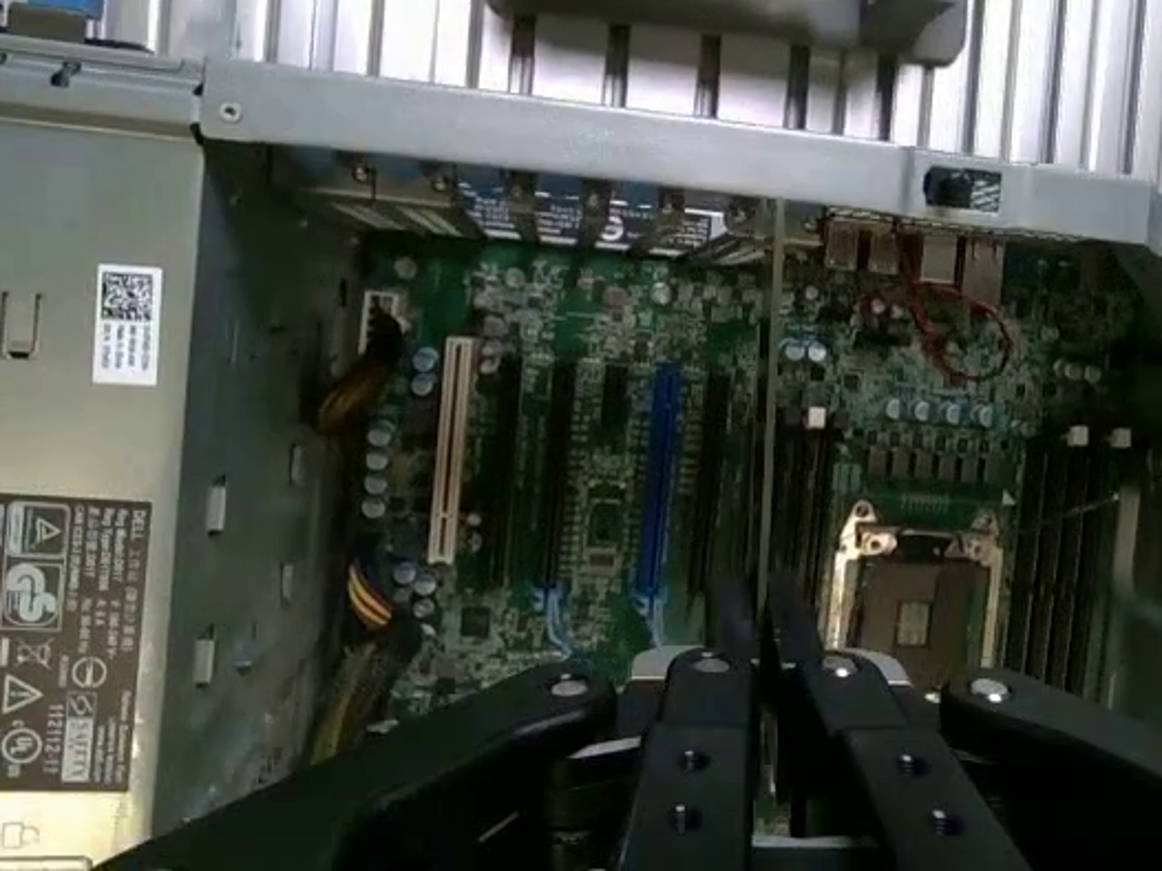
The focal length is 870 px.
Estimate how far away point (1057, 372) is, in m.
0.38
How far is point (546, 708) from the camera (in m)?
0.10
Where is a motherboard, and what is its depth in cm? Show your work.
Location: (568, 467)
Edge pixels: (354, 477), (1023, 454)
Apparent size = sqrt((1023 - 354)^2 + (477 - 454)^2) = 669 px
Physical size: about 27.6 cm
Depth = focal length * physical size / apparent size = 870 * 27.6 / 669 = 35.9 cm
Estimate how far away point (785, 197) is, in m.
0.20
